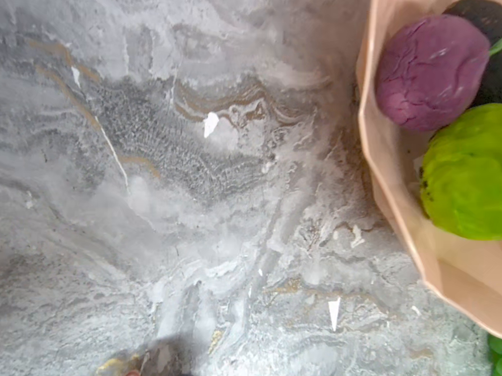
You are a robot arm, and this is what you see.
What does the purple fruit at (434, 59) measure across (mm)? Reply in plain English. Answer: That'd be about 55 millimetres.
